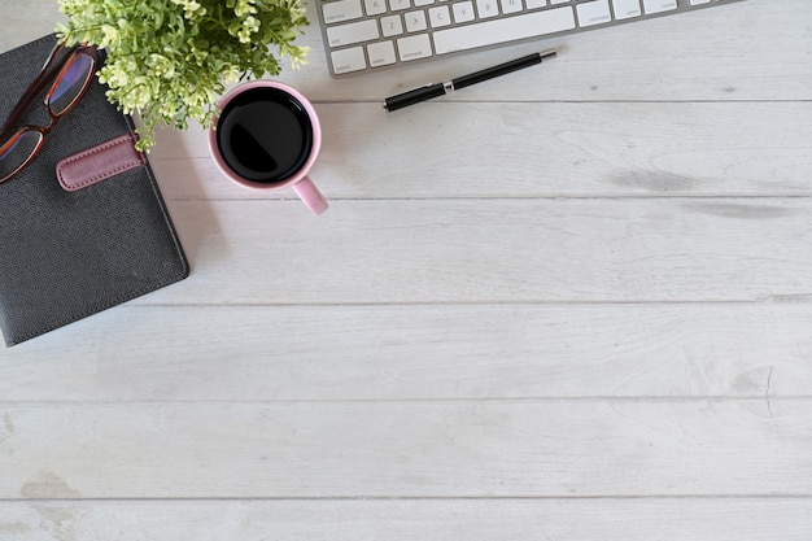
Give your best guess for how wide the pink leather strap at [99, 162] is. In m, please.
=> 0.026 m
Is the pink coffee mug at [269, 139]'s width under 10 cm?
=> yes
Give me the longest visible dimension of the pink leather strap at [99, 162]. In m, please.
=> 0.062 m
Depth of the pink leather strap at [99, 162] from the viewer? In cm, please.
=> 86.8 cm
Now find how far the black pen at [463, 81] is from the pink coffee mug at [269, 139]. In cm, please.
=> 15.8 cm
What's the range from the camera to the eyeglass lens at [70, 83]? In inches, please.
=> 33.8 in
